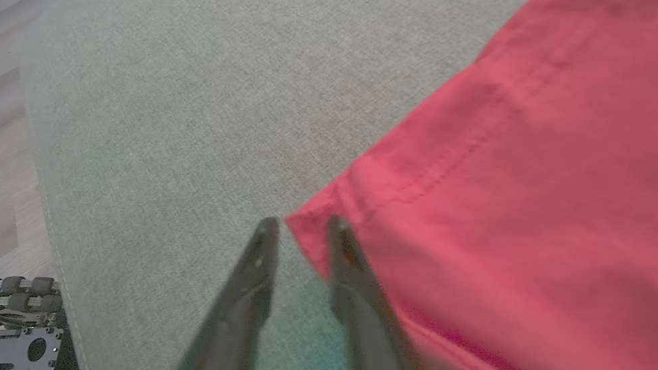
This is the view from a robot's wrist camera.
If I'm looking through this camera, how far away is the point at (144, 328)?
~14.0 centimetres
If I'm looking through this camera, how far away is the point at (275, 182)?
~15.6 centimetres
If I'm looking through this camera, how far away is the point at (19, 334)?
~33.7 centimetres
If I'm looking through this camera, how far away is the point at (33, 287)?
~34.3 centimetres
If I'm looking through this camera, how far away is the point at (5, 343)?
~33.1 centimetres
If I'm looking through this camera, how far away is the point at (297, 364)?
~11.7 centimetres
